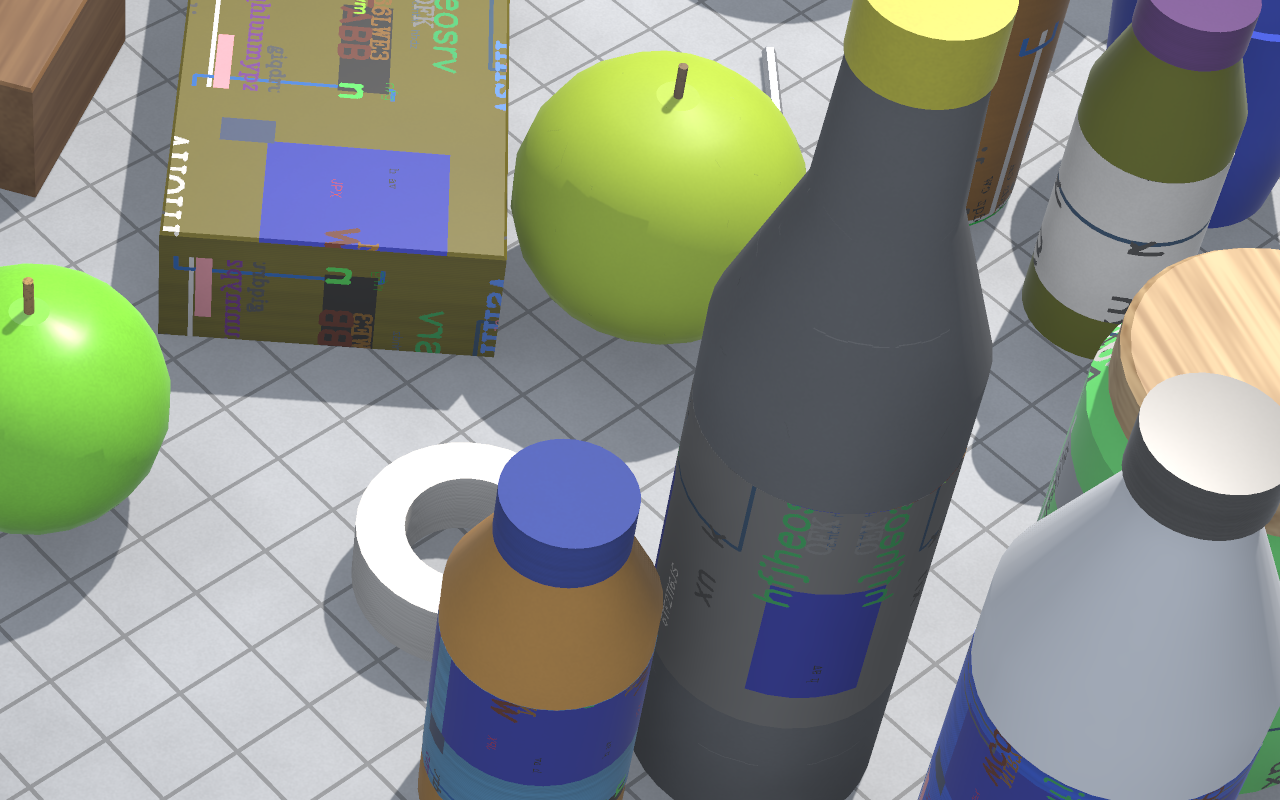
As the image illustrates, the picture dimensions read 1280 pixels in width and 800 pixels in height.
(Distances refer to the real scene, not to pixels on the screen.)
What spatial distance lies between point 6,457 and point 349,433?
10.5 cm

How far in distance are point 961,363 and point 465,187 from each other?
0.21m

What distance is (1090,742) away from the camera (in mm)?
575

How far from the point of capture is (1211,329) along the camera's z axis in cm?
67.6

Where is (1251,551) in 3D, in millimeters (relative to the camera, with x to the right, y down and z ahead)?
(114, 28, 562)

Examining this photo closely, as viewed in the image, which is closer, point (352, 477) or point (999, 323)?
point (352, 477)

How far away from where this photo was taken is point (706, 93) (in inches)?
30.24

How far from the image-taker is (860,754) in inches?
27.59

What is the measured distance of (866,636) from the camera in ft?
2.15

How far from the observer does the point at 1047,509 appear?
71.4 cm

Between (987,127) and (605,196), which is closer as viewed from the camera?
(605,196)

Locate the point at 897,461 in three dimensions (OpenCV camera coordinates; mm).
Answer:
(52, 13, 610)

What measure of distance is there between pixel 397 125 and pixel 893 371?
23.9 cm

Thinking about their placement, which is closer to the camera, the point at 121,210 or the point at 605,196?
the point at 605,196

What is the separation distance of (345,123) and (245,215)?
0.04 metres

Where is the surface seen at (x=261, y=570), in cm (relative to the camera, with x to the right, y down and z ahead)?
(-9.3, 4.2, 73.7)

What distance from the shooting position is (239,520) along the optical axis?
747 mm

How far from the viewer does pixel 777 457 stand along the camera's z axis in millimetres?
613

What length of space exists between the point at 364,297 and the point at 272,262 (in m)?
0.03

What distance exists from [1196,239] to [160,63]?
29.5 cm

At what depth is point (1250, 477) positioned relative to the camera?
21.42 inches
